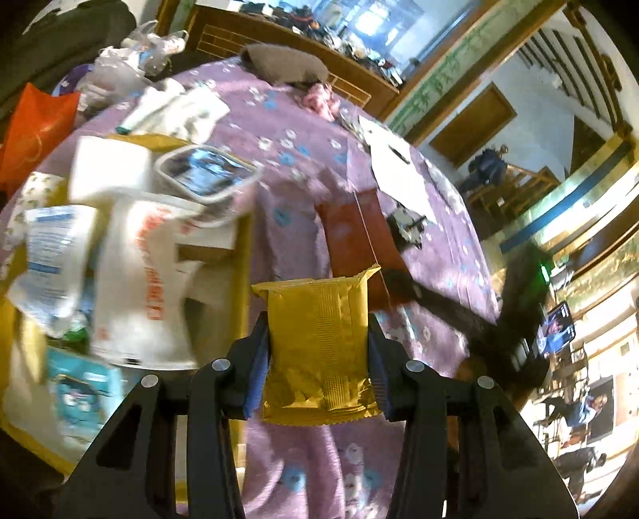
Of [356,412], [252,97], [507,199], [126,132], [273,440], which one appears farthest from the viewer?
[507,199]

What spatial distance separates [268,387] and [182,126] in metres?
0.311

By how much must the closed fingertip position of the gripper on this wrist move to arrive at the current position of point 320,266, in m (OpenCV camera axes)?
(0.005, -0.028, 0.140)

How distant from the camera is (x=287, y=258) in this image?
252 mm

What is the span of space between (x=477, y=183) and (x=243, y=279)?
3.432m

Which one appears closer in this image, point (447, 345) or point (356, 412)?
point (356, 412)

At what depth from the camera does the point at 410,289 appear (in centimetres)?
20.1

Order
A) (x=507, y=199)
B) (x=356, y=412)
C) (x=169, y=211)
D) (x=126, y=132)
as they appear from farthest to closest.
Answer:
(x=507, y=199) > (x=126, y=132) > (x=169, y=211) > (x=356, y=412)

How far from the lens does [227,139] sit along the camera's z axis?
0.295 m

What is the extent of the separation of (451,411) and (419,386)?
0.057ft

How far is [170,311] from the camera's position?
0.119m

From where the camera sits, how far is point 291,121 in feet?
1.328

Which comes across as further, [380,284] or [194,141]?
[194,141]

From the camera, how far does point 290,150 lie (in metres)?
0.352

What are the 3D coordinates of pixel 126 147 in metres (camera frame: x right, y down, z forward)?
(-0.171, -0.102, 0.155)

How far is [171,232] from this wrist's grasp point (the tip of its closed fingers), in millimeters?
111

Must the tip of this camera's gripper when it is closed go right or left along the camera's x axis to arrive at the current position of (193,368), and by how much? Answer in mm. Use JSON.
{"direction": "left", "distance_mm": 75}

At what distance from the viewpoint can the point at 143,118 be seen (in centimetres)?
22.2

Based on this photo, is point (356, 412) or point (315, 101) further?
point (315, 101)

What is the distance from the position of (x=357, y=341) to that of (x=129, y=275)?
0.124 metres

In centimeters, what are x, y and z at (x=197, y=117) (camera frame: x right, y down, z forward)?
(-16.5, -20.0, 27.1)

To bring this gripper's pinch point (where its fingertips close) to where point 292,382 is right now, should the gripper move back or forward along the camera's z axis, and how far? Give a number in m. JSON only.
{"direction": "back", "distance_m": 0.030}

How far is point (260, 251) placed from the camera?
0.239 metres

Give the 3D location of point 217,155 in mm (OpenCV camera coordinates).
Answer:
(-91, -97, 200)

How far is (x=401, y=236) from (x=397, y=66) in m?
1.243

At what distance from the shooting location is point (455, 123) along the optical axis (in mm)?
3476

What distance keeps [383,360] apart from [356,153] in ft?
1.515
